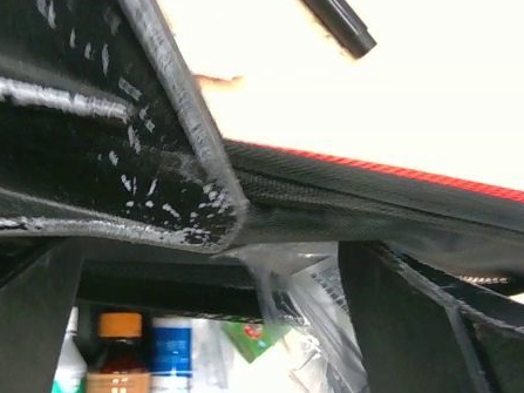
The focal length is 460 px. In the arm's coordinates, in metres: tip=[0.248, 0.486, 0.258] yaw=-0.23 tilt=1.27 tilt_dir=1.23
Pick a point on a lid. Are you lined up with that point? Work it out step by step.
Lid: pixel (116, 325)
Going straight down, the gripper lands at: (206, 236)
Gap right in the picture ~ 0.003 m
Gap up in the picture ~ -0.015 m
Picture right, in the arm's axes = (cos(yaw), sin(yaw)) = (cos(-0.23), sin(-0.23)) = (0.974, -0.228)
Picture up, in the arm's axes = (-sin(yaw), cos(yaw)) = (0.228, 0.974)
Move = gap right * picture right + gap up * picture up = 0.003 * (0.974, -0.228) + (-0.015) * (0.228, 0.974) = (0.000, -0.015) m
Target = tip + move = (0.248, 0.486) + (0.000, -0.015) = (0.248, 0.471) m
Length of the move = sqrt(0.000**2 + (-0.015)**2) = 0.015 m
Lined up (within 0.02 m)? 0.015 < 0.02, so yes
